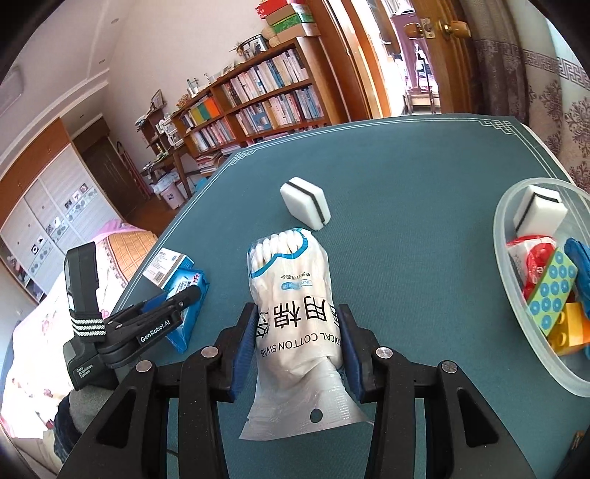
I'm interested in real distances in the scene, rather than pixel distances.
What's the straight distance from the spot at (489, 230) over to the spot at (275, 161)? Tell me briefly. ~41.3 centimetres
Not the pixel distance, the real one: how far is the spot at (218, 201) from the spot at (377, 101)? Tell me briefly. I'd say 136.9 centimetres.
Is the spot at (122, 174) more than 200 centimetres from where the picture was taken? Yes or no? Yes
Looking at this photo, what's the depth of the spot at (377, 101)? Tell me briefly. The spot at (377, 101) sits about 120.8 centimetres away.
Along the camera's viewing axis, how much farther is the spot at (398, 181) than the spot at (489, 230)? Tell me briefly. By about 10.1 centimetres.
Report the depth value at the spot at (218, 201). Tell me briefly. 43.8 centimetres or so.
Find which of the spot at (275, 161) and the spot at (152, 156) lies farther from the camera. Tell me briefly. I'd go with the spot at (152, 156).
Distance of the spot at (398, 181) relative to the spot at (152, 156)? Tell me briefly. Around 391.3 centimetres.
